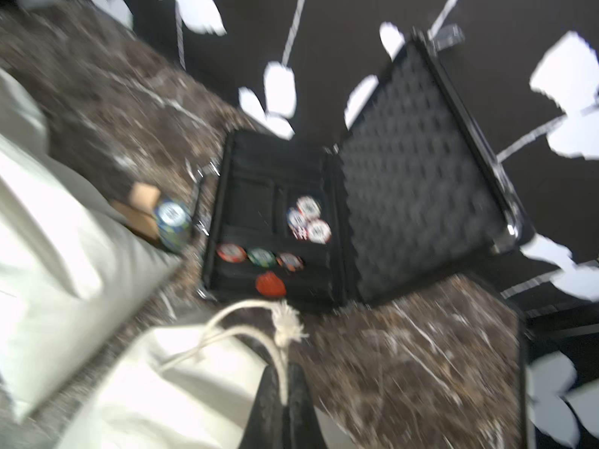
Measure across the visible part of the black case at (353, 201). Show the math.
Real size: about 32.8 cm
Edge pixels: (202, 285), (480, 131)
Size in pixels = sqrt((480 - 202)^2 + (285 - 131)^2) = 318 px
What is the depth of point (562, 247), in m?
0.415
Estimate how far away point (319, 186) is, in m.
0.475
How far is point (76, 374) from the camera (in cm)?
26.4
